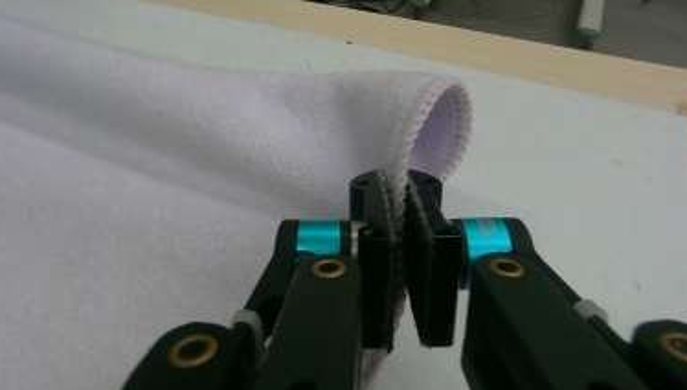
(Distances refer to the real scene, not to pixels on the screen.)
Measure how far the spot at column 636, row 35 and the spot at column 366, row 0 are from each other. Tell me briefly. -> Best guess: 37.4 inches.
Checking: how far is the spot at column 90, row 370 from my camera right now? Answer in a sentence. -> That's 5.7 inches.
which one is more distant the spot at column 502, row 273 or the spot at column 366, row 0
Answer in a sentence. -> That would be the spot at column 366, row 0.
How far do you reckon the spot at column 502, row 273 is from the spot at column 427, row 15? Tell me briefly. -> Approximately 62.1 inches.
Guess how far the spot at column 636, row 35 is from the lens. Tell me briefly. -> 51.7 inches.
What depth would a depth sensor at the camera report for the spot at column 427, row 15? Tell me briefly. -> Estimated at 57.5 inches.
camera to the spot at column 427, row 57 longer than camera to the spot at column 63, row 168? Return a boolean. -> True
Estimate the distance that separates the spot at column 63, row 168 and the spot at column 90, row 370. Tell me briefly. -> roughly 4.3 inches
